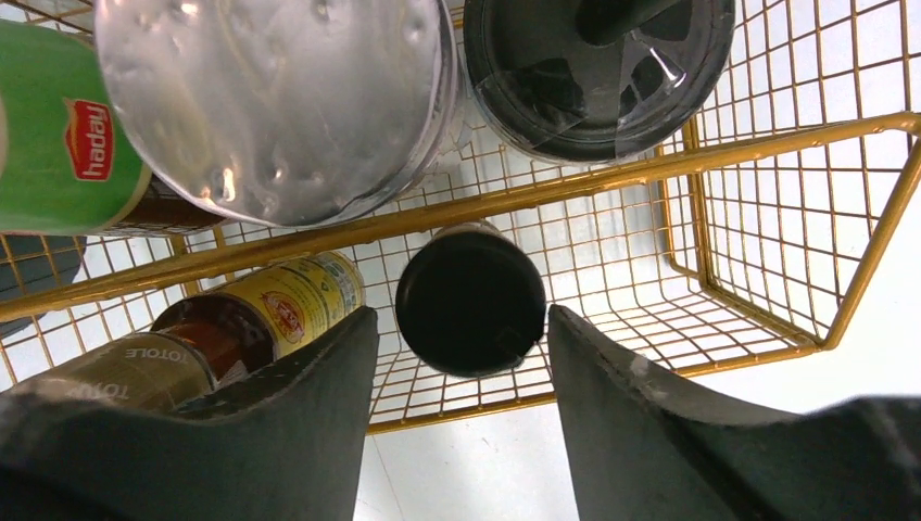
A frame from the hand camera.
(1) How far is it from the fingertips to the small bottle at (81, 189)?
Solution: 100 millimeters.
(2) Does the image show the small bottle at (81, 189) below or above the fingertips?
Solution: Above.
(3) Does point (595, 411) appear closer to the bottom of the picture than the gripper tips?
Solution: Yes.
